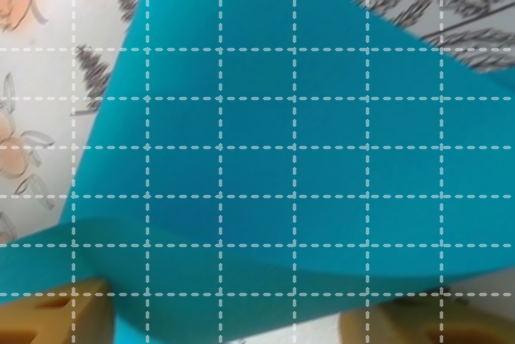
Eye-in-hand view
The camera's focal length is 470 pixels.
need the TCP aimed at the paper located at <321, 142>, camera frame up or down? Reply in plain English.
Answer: To be aimed dead at the paper located at <321, 142>, I should move in my camera view up.
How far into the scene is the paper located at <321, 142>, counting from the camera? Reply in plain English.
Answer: The paper located at <321, 142> appears at a camera distance of 8 cm.
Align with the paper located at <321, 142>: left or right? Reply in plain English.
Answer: With respect to the fingers, the paper located at <321, 142> is located on the right.
